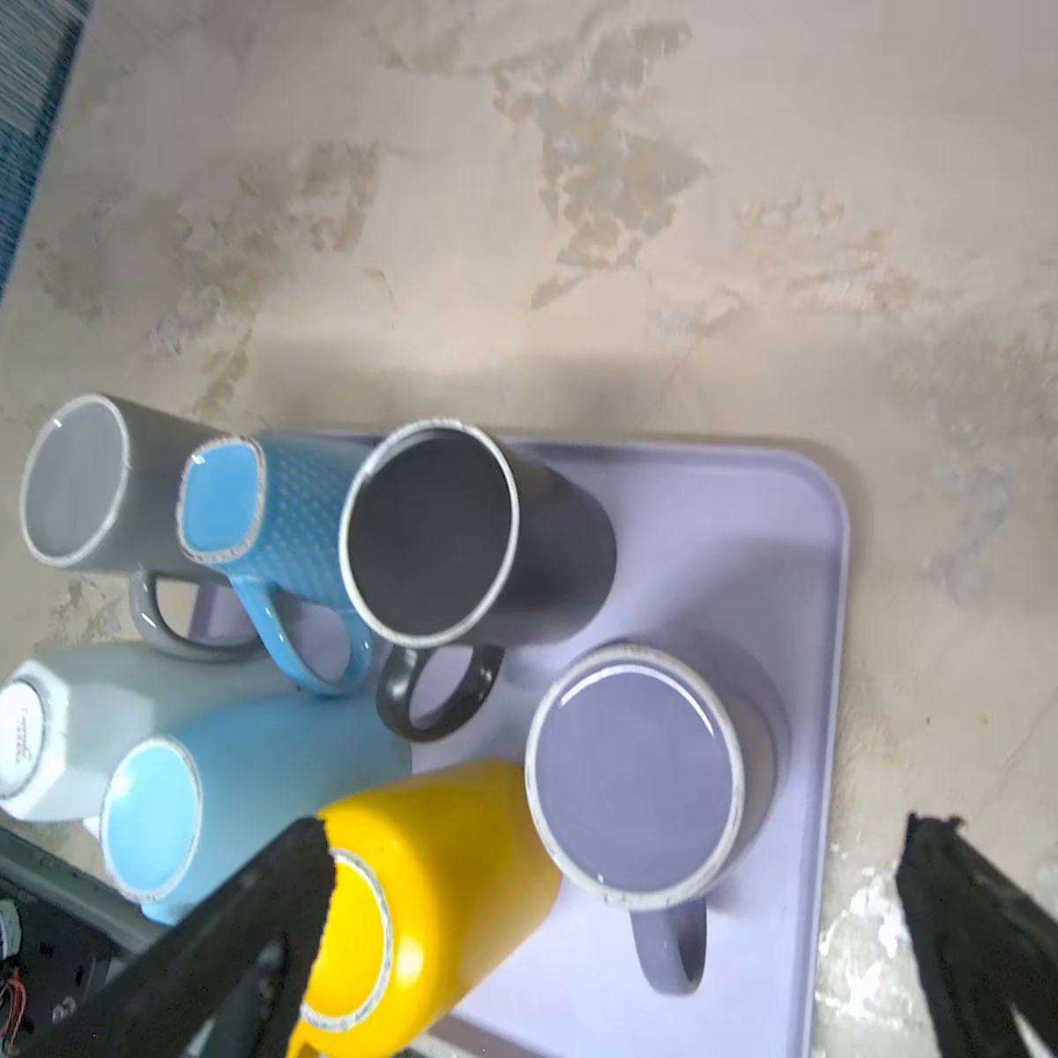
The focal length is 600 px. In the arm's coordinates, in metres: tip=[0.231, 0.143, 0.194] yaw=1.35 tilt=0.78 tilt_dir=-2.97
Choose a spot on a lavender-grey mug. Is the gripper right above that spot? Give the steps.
Lavender-grey mug: at (648, 773)
Going straight down, the gripper lands at: (721, 771)
Offset right in the image ≈ -0.023 m
Offset up in the image ≈ -0.001 m
Image right, in the arm's axes = (cos(yaw), sin(yaw)) = (cos(1.35), sin(1.35)) = (0.219, 0.976)
Image up, in the arm's axes = (-sin(yaw), cos(yaw)) = (-0.976, 0.219)
Move = offset right × image right + offset up × image up = -0.023 × (0.219, 0.976) + (-0.001) × (-0.976, 0.219) = (-0.004, -0.023) m
New position = tip + move = (0.231, 0.143) + (-0.004, -0.023) = (0.227, 0.120) m
Distance to move = √((-0.004)² + (-0.023)²) = 0.023 m
Lined up (within 0.02 m)? 0.023 ≥ 0.02, so no
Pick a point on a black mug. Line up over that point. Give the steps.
Black mug: at (478, 545)
Going straight down, the gripper lands at: (721, 771)
Offset right in the image ≈ -0.080 m
Offset up in the image ≈ 0.069 m
Image right, in the arm's axes = (cos(yaw), sin(yaw)) = (cos(1.35), sin(1.35)) = (0.219, 0.976)
Image up, in the arm's axes = (-sin(yaw), cos(yaw)) = (-0.976, 0.219)
Move = offset right × image right + offset up × image up = -0.080 × (0.219, 0.976) + 0.069 × (-0.976, 0.219) = (-0.085, -0.063) m
New position = tip + move = (0.231, 0.143) + (-0.085, -0.063) = (0.146, 0.080) m
Distance to move = √((-0.085)² + (-0.063)²) = 0.106 m
Lined up to begin with (within 0.02 m)? 0.106 ≥ 0.02, so no
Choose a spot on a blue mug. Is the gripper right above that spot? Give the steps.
Blue mug: at (266, 487)
Going straight down, the gripper lands at: (721, 771)
Offset right in the image ≈ -0.175 m
Offset up in the image ≈ 0.097 m
Image right, in the arm's axes = (cos(yaw), sin(yaw)) = (cos(1.35), sin(1.35)) = (0.219, 0.976)
Image up, in the arm's axes = (-sin(yaw), cos(yaw)) = (-0.976, 0.219)
Move = offset right × image right + offset up × image up = -0.175 × (0.219, 0.976) + 0.097 × (-0.976, 0.219) = (-0.133, -0.150) m
New position = tip + move = (0.231, 0.143) + (-0.133, -0.150) = (0.098, -0.007) m
Distance to move = √((-0.133)² + (-0.150)²) = 0.200 m
Lined up (within 0.02 m)? 0.200 ≥ 0.02, so no
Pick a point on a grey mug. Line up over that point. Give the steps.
Grey mug: at (108, 457)
Going straight down, the gripper lands at: (721, 771)
Offset right in the image ≈ -0.262 m
Offset up in the image ≈ 0.116 m
Image right, in the arm's axes = (cos(yaw), sin(yaw)) = (cos(1.35), sin(1.35)) = (0.219, 0.976)
Image up, in the arm's axes = (-sin(yaw), cos(yaw)) = (-0.976, 0.219)
Move = offset right × image right + offset up × image up = -0.262 × (0.219, 0.976) + 0.116 × (-0.976, 0.219) = (-0.171, -0.230) m
New position = tip + move = (0.231, 0.143) + (-0.171, -0.230) = (0.060, -0.087) m
Distance to move = √((-0.171)² + (-0.230)²) = 0.287 m
Lined up to begin with (within 0.02 m)? 0.287 ≥ 0.02, so no
